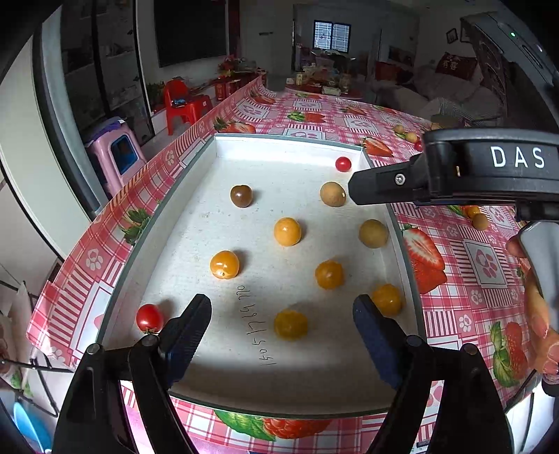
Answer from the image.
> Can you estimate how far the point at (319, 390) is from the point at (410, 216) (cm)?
~21.2 centimeters
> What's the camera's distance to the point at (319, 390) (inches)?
~4.4 inches
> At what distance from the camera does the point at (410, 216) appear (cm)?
~22.4 centimeters
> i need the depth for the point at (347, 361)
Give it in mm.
~124 millimeters
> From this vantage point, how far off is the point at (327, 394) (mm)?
~109 millimeters
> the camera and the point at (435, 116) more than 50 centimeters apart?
yes
